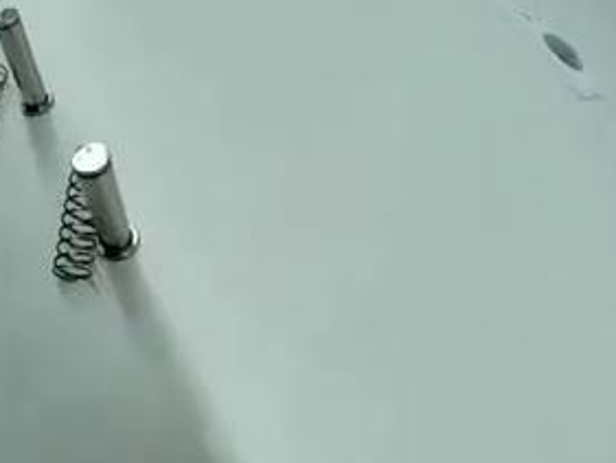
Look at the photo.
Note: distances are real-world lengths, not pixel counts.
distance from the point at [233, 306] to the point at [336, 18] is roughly 193 mm
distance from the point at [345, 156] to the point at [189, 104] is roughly 76 mm
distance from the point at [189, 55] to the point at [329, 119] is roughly 79 mm
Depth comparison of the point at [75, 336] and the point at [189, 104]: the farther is the point at [189, 104].
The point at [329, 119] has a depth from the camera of 223 mm.
